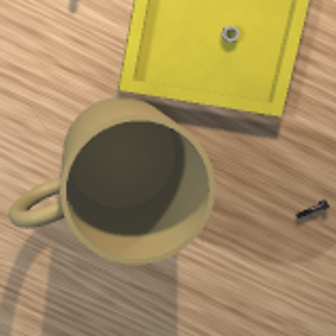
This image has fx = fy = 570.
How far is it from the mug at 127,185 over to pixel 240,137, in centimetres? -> 8.4 centimetres.
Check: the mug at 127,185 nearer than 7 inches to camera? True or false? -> False.
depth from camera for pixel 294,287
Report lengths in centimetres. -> 44.2 centimetres.
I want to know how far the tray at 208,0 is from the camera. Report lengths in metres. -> 0.385 metres.
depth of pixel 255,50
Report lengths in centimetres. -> 39.7 centimetres.
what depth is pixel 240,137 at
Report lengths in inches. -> 16.2 inches.
